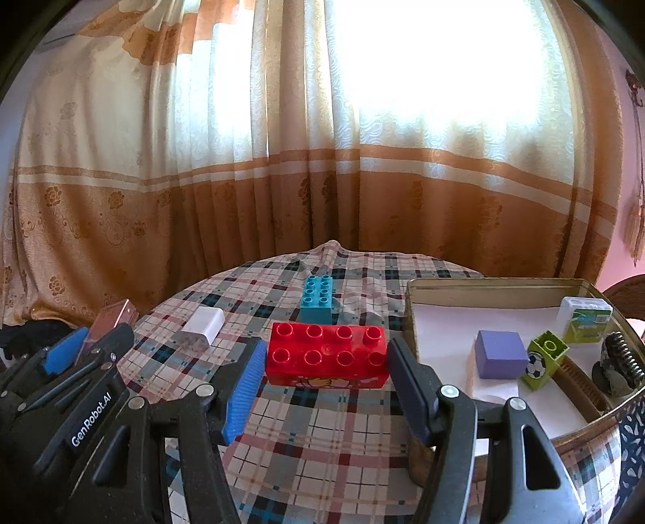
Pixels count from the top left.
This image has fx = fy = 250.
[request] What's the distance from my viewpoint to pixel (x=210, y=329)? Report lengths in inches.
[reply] About 9.5 in
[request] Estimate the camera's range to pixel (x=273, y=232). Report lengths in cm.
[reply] About 80.4 cm
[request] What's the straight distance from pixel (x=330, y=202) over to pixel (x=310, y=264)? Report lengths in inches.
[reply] About 13.2 in
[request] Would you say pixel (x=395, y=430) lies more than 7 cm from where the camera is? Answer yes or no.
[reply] Yes
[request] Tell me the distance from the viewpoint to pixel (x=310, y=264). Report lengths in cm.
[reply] About 39.1 cm
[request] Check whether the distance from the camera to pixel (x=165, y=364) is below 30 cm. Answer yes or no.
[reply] Yes
